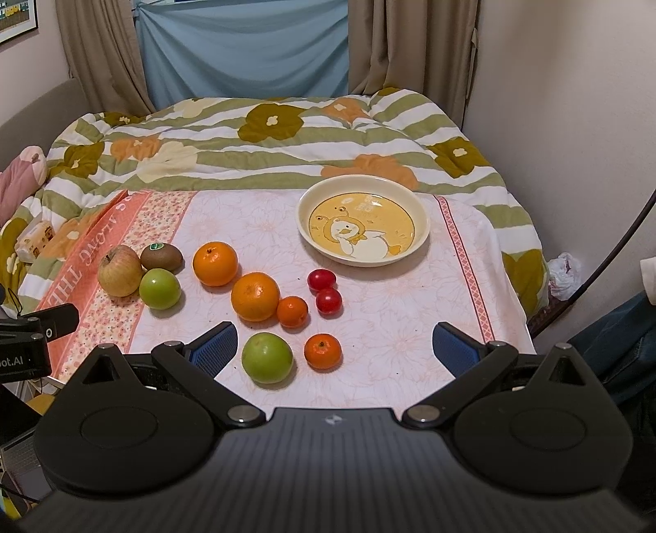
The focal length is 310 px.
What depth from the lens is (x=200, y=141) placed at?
1.006m

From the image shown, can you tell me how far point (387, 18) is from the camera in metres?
0.991

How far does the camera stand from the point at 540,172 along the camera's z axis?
2.940 feet

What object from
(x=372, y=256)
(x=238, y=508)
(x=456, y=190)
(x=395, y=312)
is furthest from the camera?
(x=456, y=190)

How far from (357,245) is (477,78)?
1323 millimetres

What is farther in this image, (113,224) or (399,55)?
(399,55)

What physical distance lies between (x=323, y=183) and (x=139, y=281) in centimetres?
32.4

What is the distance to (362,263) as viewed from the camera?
38.0 centimetres

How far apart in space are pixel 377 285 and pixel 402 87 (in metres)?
1.201

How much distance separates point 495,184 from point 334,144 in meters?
0.520

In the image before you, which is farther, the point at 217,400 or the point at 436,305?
the point at 436,305

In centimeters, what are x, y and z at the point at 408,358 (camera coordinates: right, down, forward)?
(8.6, 11.9, 32.6)

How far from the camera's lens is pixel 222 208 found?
0.501 metres

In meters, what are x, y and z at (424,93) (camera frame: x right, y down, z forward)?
(0.468, -0.813, 1.358)

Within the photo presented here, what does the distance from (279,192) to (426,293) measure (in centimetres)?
30.6

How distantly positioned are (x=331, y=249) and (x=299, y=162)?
571mm

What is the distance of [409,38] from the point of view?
107.7 centimetres

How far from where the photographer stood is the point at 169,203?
0.511 metres

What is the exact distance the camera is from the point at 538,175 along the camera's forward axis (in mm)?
914

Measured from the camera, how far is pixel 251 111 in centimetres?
110.2

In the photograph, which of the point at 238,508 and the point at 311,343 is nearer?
the point at 238,508

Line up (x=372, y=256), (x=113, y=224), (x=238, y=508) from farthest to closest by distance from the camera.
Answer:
(x=113, y=224) → (x=372, y=256) → (x=238, y=508)

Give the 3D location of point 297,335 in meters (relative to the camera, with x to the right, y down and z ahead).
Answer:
(-0.041, 0.095, 0.346)
